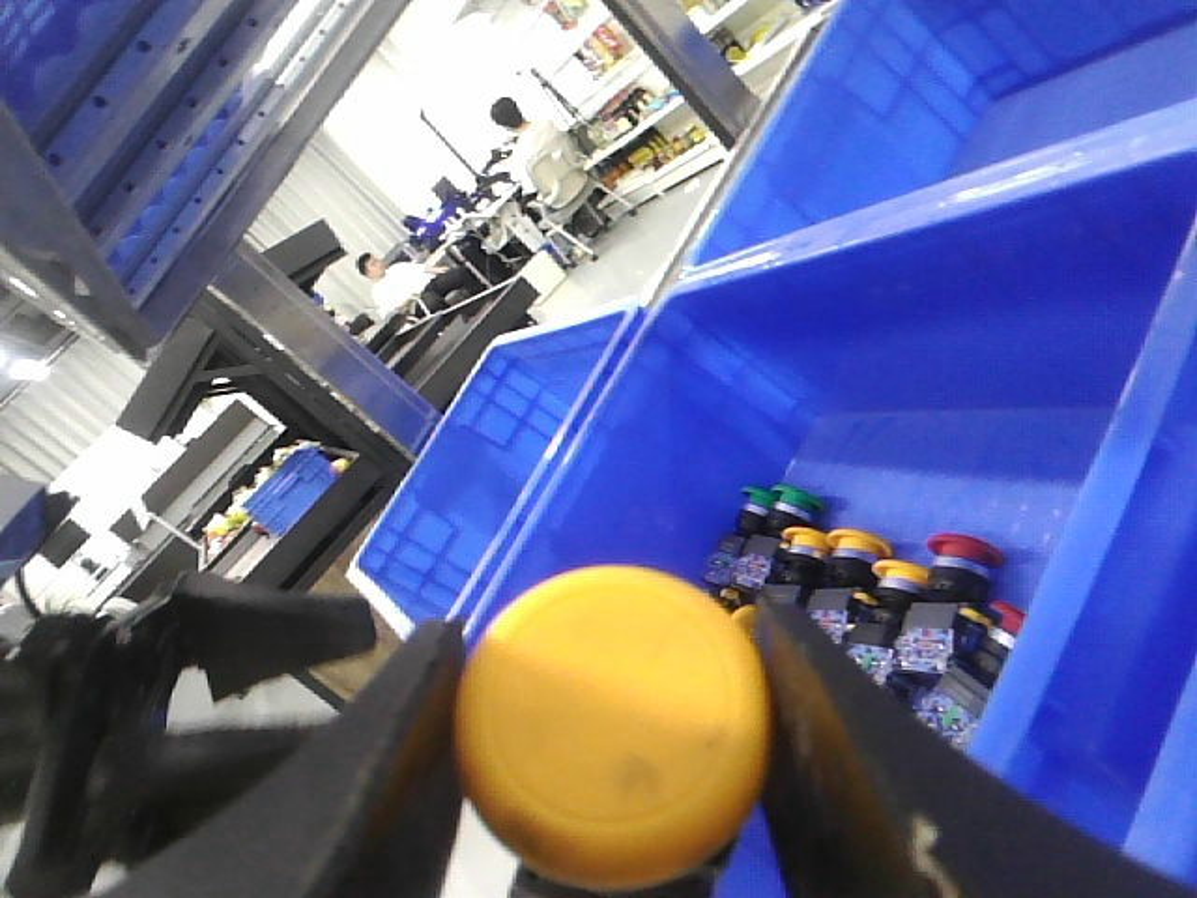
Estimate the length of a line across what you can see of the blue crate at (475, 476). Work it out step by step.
Physical span ≈ 31.4 cm
Edge pixels: (387, 620), (574, 324)
Span in pixels = √((574 - 387)² + (620 - 324)²) = 350 px
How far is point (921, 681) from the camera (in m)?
0.484
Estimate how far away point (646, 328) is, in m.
0.664
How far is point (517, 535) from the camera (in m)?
0.673
